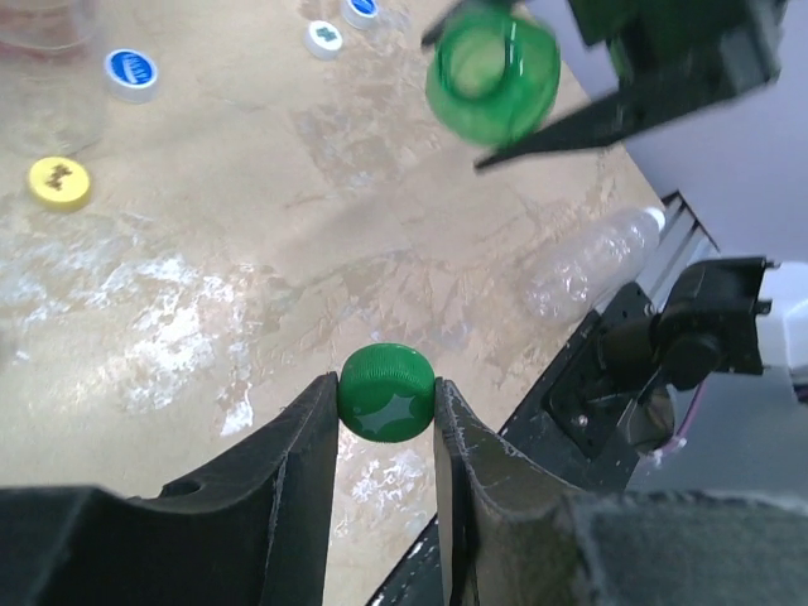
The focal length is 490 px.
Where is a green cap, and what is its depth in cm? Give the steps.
Pixel: (385, 394)
Opposite edges: (385, 344), (385, 441)
Apparent size = 441 - 344 = 97 px
Actual size ≈ 2.9 cm
Distance from the camera = focal length * actual size / apparent size = 490 * 2.9 / 97 = 14.6 cm
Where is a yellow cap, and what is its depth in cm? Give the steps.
Pixel: (57, 179)
Opposite edges: (59, 158), (59, 210)
Apparent size = 210 - 158 = 52 px
Actual size ≈ 3.0 cm
Distance from the camera = focal length * actual size / apparent size = 490 * 3.0 / 52 = 28.3 cm
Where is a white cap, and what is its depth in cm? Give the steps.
Pixel: (133, 75)
Opposite edges: (131, 49), (131, 101)
Apparent size = 101 - 49 = 52 px
Actual size ≈ 3.3 cm
Distance from the camera = focal length * actual size / apparent size = 490 * 3.3 / 52 = 31.1 cm
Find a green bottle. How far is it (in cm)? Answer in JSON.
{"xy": [495, 70], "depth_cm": 19.3}
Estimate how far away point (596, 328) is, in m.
0.47
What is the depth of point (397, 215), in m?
0.40
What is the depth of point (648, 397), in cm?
44.5
